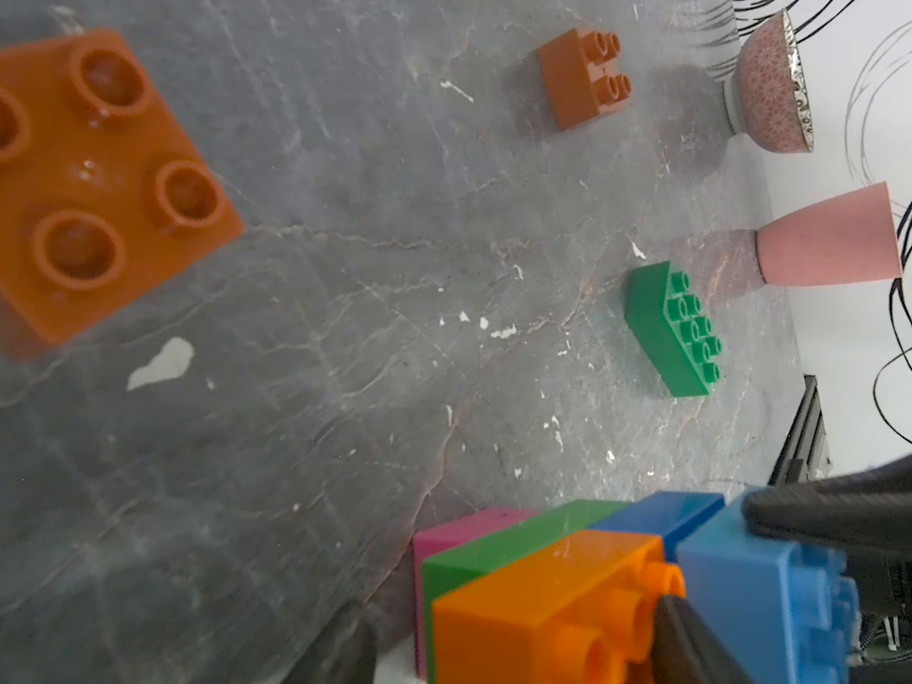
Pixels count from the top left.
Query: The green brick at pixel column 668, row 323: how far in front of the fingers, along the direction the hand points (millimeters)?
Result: 150 millimeters
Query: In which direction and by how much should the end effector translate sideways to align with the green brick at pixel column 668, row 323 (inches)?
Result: 2.9 inches to the right
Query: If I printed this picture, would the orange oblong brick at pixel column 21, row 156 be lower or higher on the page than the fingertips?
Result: higher
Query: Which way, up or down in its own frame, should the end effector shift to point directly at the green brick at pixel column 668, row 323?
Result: down
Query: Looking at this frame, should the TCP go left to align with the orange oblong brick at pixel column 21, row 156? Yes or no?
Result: yes
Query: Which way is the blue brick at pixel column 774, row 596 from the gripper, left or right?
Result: right
